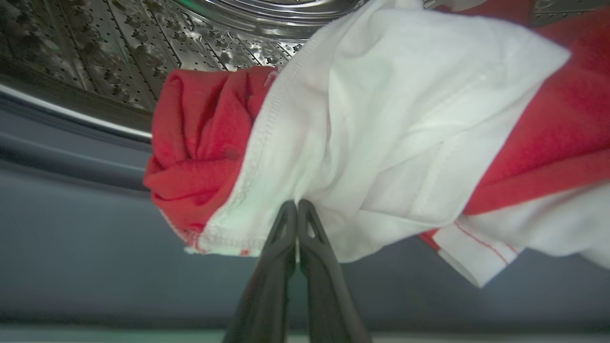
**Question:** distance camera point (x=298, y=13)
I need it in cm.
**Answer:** Around 27.6 centimetres.

